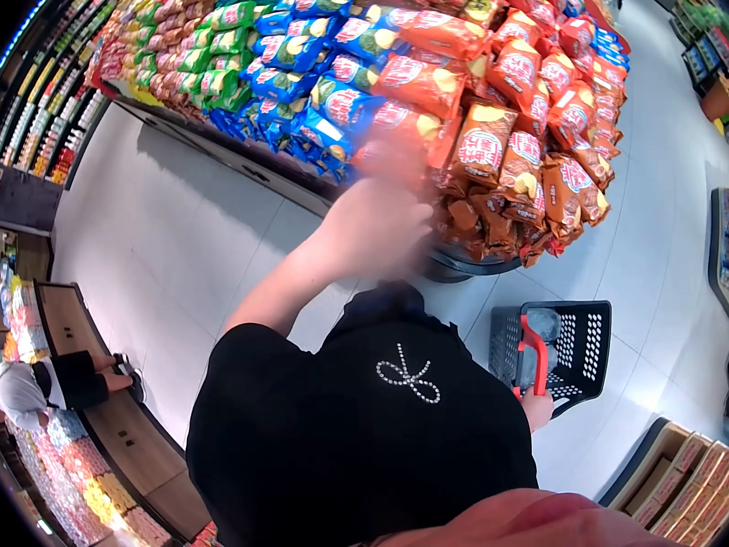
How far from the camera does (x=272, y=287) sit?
0.280 meters

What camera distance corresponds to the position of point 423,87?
24.6cm

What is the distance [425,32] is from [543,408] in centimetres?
65.3

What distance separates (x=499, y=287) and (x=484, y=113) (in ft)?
4.033

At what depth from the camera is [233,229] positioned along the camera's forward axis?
1590 mm

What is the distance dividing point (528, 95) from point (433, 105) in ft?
0.395

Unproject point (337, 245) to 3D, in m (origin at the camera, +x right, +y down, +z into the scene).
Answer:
(-0.023, -0.024, 0.246)

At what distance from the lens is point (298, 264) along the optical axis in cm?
26.6

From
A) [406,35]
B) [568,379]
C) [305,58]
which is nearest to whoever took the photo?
[406,35]

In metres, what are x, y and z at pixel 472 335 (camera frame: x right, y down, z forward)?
(0.510, 0.300, 1.251)

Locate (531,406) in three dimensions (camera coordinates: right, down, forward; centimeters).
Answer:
(33.0, 27.2, 44.4)

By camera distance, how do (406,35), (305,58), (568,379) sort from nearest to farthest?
(406,35)
(305,58)
(568,379)

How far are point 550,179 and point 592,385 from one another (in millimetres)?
997

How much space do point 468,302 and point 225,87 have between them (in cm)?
130.3

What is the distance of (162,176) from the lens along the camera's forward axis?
180.4cm

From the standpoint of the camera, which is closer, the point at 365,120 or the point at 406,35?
the point at 406,35

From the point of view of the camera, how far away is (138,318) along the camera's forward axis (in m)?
1.785

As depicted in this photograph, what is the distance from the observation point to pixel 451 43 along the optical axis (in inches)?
8.25

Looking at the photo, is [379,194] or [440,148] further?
[440,148]

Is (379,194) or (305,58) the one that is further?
(305,58)

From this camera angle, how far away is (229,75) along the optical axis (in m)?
0.375

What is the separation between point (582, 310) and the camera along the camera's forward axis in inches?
35.62

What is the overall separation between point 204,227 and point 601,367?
224.5 cm
